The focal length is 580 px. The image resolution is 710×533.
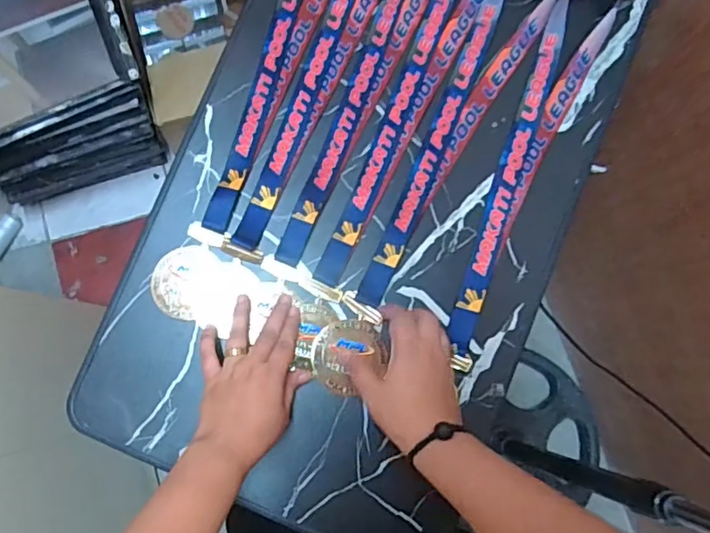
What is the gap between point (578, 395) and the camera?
4.286ft

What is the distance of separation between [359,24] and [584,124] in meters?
0.261

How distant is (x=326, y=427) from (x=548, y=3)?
502 millimetres

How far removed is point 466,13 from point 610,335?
2.368 feet

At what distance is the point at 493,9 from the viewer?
0.656 meters

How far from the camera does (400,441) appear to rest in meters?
0.485

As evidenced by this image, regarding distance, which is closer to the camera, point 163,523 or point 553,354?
point 163,523

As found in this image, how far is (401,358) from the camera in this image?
50.6 centimetres

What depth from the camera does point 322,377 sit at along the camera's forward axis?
0.577 meters

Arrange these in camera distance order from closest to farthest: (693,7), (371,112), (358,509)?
1. (358,509)
2. (371,112)
3. (693,7)

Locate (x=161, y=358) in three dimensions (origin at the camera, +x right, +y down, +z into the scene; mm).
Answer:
(-200, 95, 566)

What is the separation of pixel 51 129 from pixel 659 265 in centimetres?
109.7

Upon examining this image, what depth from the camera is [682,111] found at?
2.820 ft

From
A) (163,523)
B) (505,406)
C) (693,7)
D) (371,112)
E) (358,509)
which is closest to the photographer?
(163,523)

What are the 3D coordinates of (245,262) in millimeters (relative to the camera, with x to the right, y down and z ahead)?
(-116, -4, 584)

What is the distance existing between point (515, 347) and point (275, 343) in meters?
0.240

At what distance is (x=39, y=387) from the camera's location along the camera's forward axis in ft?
2.944

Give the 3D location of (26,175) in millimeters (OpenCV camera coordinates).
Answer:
(-683, -188, 1117)

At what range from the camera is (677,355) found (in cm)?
100.4

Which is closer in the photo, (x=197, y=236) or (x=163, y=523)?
(x=163, y=523)

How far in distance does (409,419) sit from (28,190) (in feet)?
3.490

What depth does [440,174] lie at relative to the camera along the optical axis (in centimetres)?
62.4

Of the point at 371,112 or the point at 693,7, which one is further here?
the point at 693,7
